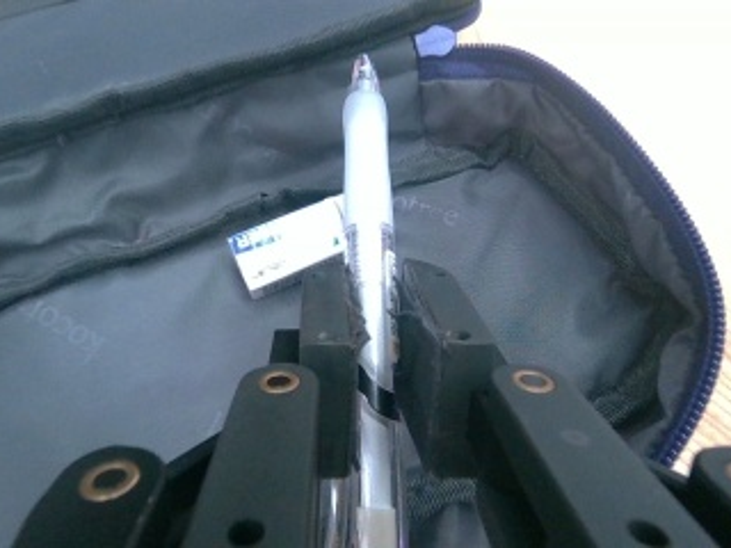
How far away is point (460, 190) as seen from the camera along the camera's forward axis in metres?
0.16

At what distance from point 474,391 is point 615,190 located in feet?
0.28

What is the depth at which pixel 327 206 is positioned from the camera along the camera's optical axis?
0.14m

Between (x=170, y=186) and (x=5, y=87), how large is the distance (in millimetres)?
59

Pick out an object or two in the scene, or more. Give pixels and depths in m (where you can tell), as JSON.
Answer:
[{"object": "blue printed label", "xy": [288, 256], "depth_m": 0.139}, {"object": "slim clear plastic pen", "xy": [368, 218]}, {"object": "dark blue zipper", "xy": [713, 284], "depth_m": 0.104}]

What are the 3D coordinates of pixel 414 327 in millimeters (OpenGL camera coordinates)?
(8, -9, -87)

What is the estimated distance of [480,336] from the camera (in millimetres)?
77

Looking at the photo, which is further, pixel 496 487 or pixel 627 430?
pixel 627 430

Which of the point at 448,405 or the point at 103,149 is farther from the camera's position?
the point at 103,149

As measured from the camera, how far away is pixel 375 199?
11.9cm

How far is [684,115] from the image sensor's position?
19.5 centimetres

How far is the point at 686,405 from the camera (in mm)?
99

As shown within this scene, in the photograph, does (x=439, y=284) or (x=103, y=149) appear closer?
(x=439, y=284)

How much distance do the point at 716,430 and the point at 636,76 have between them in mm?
134

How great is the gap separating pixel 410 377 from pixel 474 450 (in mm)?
17

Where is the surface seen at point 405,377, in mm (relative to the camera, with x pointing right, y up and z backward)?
(7, -19, -91)

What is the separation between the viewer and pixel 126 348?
13.4 centimetres

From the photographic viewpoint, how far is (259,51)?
0.14 metres
